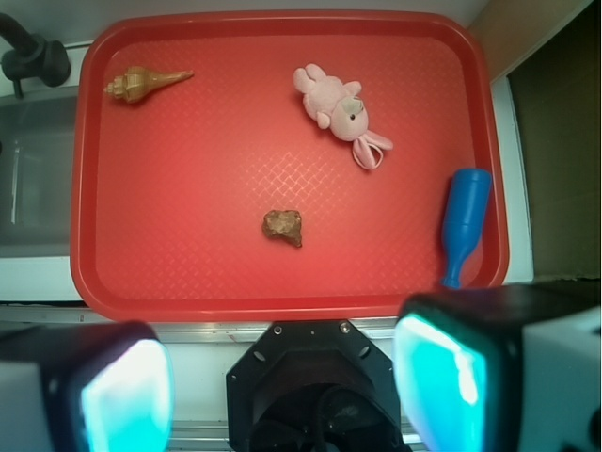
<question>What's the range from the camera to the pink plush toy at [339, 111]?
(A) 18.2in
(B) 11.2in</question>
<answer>(B) 11.2in</answer>
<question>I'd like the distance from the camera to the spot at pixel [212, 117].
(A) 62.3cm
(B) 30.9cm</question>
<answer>(B) 30.9cm</answer>
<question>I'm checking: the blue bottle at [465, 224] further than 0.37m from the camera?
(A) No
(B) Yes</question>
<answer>(A) No</answer>
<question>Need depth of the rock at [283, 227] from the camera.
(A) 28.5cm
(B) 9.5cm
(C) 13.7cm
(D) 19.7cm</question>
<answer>(A) 28.5cm</answer>
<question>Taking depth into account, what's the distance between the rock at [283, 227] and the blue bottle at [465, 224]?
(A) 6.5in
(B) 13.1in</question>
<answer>(A) 6.5in</answer>
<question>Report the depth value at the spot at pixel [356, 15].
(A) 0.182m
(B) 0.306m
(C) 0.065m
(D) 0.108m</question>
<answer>(B) 0.306m</answer>
